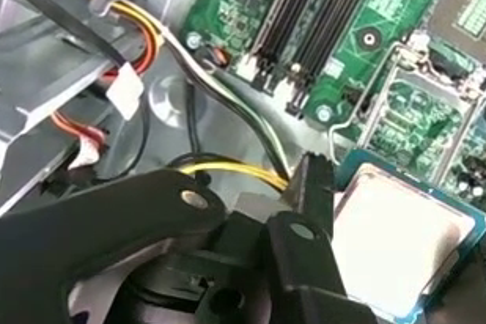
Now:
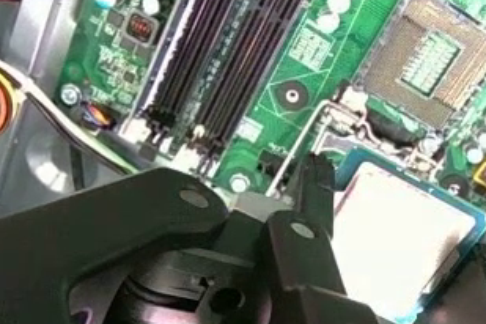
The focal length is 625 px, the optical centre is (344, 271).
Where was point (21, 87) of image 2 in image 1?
[161, 33]
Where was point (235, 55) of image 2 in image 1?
[327, 6]
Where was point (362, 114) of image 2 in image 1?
[425, 52]
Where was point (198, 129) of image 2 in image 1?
[295, 67]
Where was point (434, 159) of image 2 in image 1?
[481, 89]
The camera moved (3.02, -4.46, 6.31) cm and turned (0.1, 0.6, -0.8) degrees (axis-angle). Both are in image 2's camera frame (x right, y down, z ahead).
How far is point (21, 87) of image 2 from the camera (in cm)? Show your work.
Match in image 1: (161, 33)
Lens distortion: small
With the camera's turn undone = (161, 33) rotated by (-0.1, -0.6, 0.8) degrees = (157, 31)
Disparity in x = 157 - 21 = 136 px
Pixels from centre = 157 - 344 = -187 px
Depth = (focal length * move right - pixels from centre * move ahead) / disparity = (625 * 3.02 - (-187) * 6.31) / 136 = (1887.5 - (-1179.97)) / 136 = 3067.47 / 136 = 22.6 cm
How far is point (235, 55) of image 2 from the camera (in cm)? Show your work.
Match in image 1: (327, 6)
Lens distortion: small
With the camera's turn undone = (327, 6) rotated by (-0.1, -0.6, 0.8) degrees = (324, 7)
Disparity in x = 324 - 235 = 89 px
Pixels from centre = 324 - 344 = -20 px
Depth = (focal length * move right - pixels from centre * move ahead) / disparity = (625 * 3.02 - (-20) * 6.31) / 89 = (1887.5 - (-126.2)) / 89 = 2013.7 / 89 = 22.6 cm
